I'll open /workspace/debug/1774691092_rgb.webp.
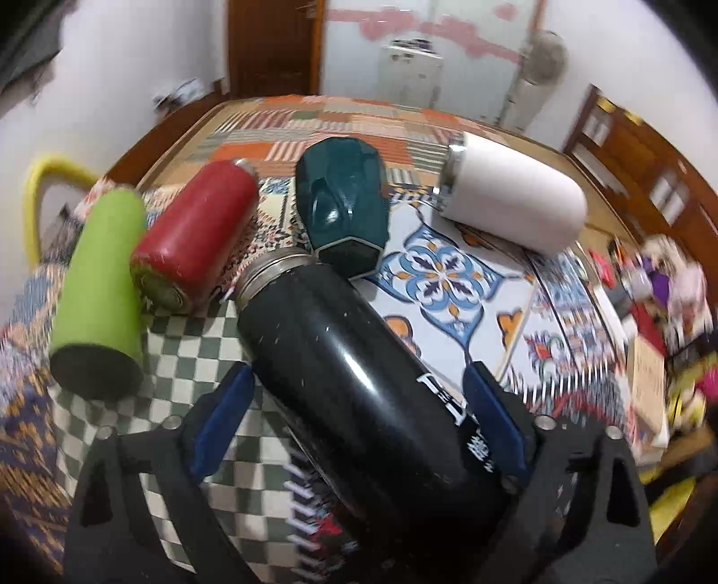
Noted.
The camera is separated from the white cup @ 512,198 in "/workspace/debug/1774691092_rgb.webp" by nineteen centimetres.
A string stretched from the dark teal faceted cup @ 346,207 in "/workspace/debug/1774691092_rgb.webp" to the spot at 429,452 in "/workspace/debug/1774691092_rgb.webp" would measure thirteen centimetres.
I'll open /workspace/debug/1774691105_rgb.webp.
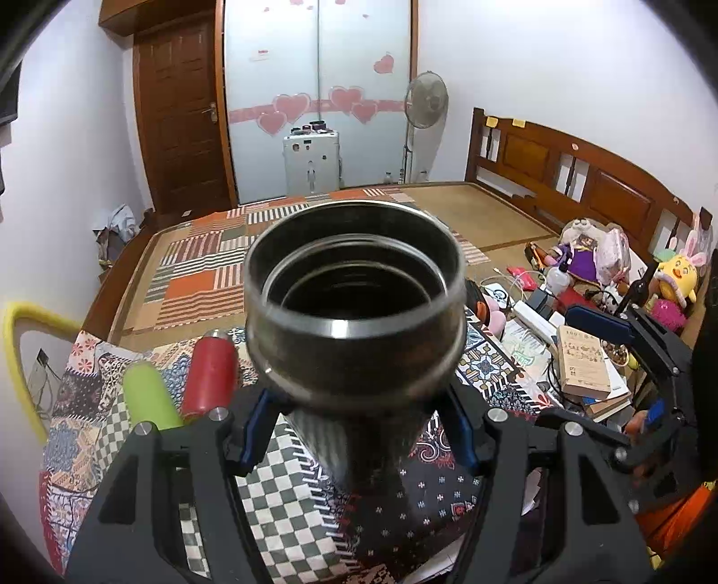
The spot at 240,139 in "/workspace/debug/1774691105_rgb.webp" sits one hundred sixty-nine centimetres from the camera.
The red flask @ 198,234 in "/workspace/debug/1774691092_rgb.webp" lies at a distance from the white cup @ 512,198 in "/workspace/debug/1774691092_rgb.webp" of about twenty-three centimetres.
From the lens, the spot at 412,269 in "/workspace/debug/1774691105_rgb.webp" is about twelve centimetres away.
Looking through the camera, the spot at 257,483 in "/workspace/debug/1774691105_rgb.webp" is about twenty-one centimetres away.
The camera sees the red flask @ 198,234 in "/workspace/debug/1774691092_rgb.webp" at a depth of fourteen centimetres.
